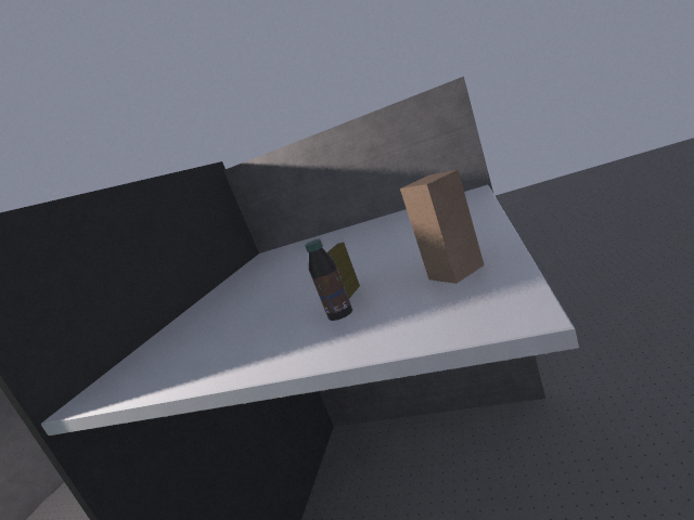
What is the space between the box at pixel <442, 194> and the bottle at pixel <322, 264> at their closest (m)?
0.155
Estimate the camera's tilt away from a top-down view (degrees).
75
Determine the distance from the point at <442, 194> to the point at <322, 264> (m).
0.238
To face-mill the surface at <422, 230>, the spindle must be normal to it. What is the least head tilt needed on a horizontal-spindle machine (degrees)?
0
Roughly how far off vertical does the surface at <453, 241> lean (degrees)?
0
